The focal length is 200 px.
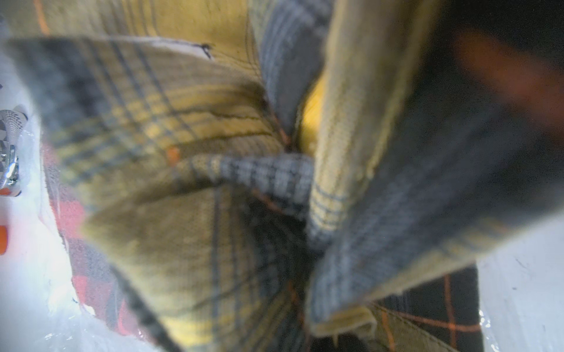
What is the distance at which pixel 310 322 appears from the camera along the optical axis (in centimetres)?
5.9

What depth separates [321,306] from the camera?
5.8 centimetres

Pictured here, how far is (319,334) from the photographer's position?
57 mm

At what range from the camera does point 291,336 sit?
5.7cm

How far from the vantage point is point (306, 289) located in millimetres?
63

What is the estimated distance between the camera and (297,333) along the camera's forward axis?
0.058 m
